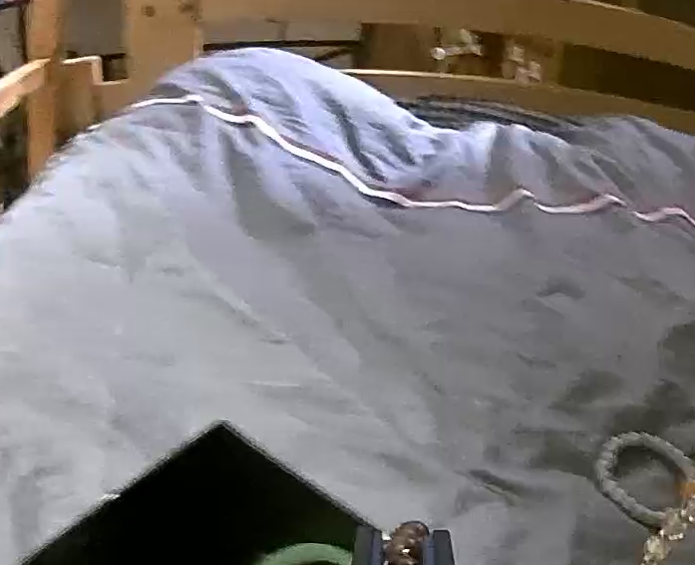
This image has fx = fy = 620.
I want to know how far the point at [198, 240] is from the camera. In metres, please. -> 0.41 metres
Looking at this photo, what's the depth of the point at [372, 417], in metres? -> 0.33 metres
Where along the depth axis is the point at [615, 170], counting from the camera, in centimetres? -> 60 centimetres
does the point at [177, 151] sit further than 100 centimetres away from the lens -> nope
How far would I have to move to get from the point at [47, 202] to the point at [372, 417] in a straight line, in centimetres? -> 27 centimetres
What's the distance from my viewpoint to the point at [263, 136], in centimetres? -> 51 centimetres
